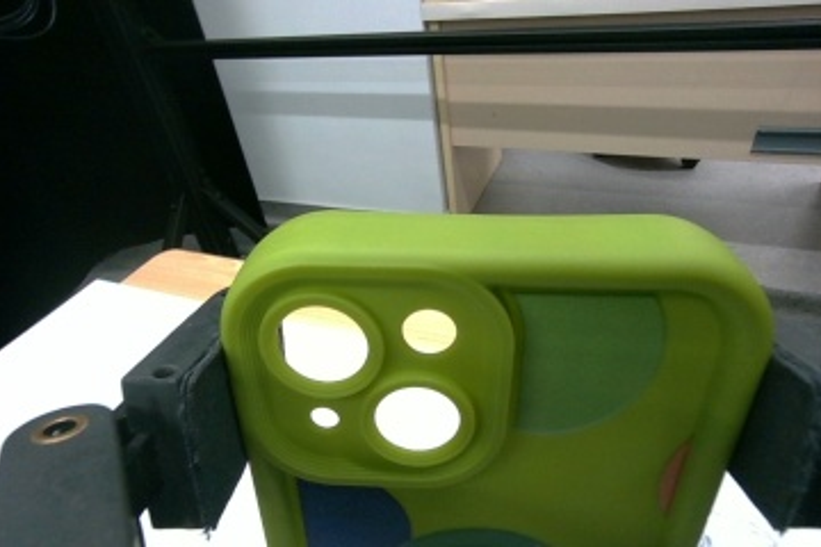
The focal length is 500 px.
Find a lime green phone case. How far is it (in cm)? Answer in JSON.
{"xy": [523, 422], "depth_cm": 8.1}
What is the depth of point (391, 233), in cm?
7.4
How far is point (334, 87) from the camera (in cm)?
148.5
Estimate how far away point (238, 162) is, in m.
1.499
